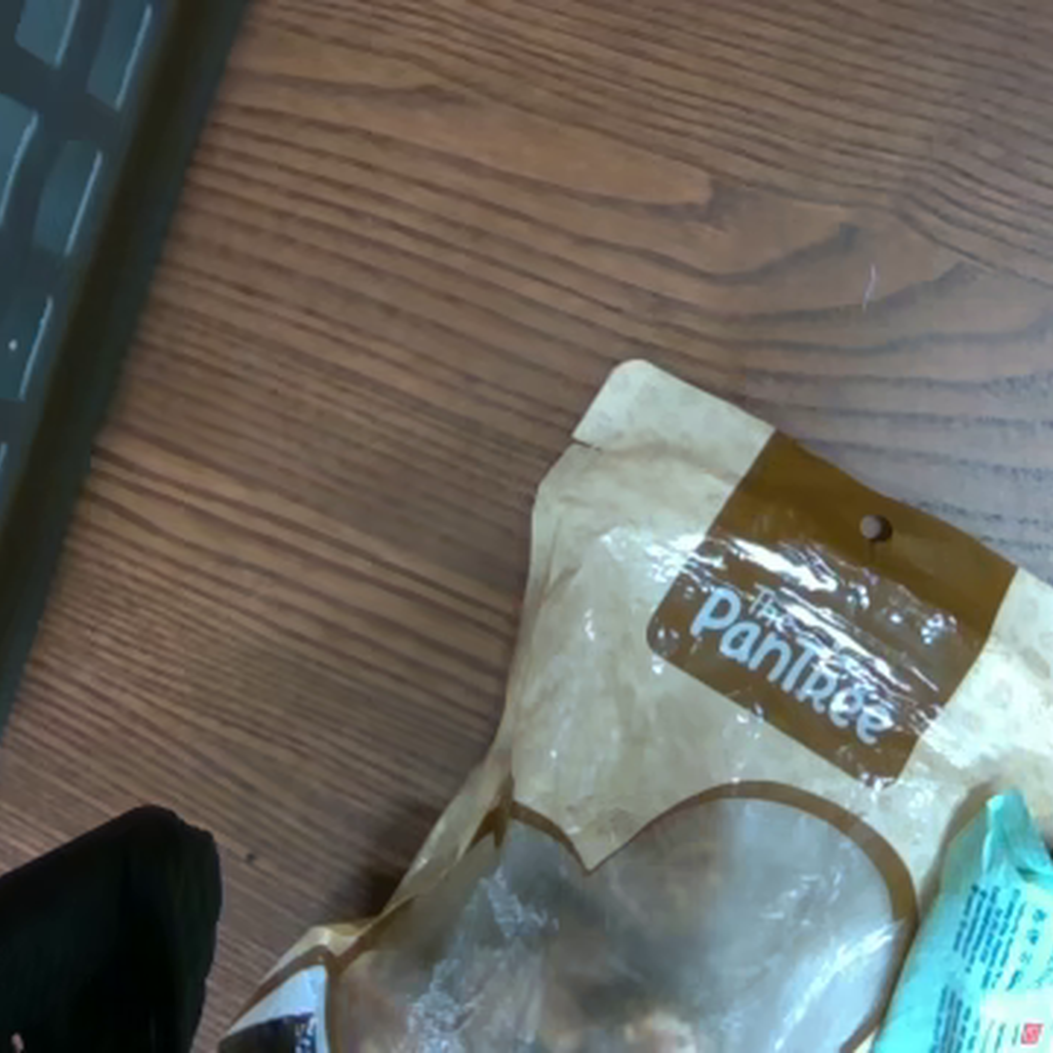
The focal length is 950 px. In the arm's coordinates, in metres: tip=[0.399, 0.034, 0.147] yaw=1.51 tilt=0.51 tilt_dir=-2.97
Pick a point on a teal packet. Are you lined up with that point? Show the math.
Teal packet: at (1013, 984)
Spot straight below the gripper: (722, 696)
Error right in the image ~ 0.064 m
Error up in the image ~ -0.059 m
Image right, in the arm's axes = (cos(yaw), sin(yaw)) = (cos(1.51), sin(1.51)) = (0.061, 0.998)
Image up, in the arm's axes = (-sin(yaw), cos(yaw)) = (-0.998, 0.061)
Move = error right * image right + error up * image up = 0.064 * (0.061, 0.998) + (-0.059) * (-0.998, 0.061) = (0.063, 0.060) m
Target = tip + move = (0.399, 0.034) + (0.063, 0.060) = (0.462, 0.094) m
Distance to move = sqrt(0.063**2 + 0.060**2) = 0.087 m
Lined up (within 0.02 m)? 0.087 >= 0.02, so no
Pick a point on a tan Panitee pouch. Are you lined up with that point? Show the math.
Tan Panitee pouch: at (805, 674)
Spot straight below the gripper: (722, 696)
Error right in the image ~ 0.020 m
Error up in the image ~ 0.005 m
Image right, in the arm's axes = (cos(yaw), sin(yaw)) = (cos(1.51), sin(1.51)) = (0.061, 0.998)
Image up, in the arm's axes = (-sin(yaw), cos(yaw)) = (-0.998, 0.061)
Move = error right * image right + error up * image up = 0.020 * (0.061, 0.998) + 0.005 * (-0.998, 0.061) = (-0.004, 0.020) m
Target = tip + move = (0.399, 0.034) + (-0.004, 0.020) = (0.395, 0.054) m
Distance to move = sqrt((-0.004)**2 + 0.020**2) = 0.02040 m
Lined up (within 0.02 m)? 0.02040 >= 0.02, so no
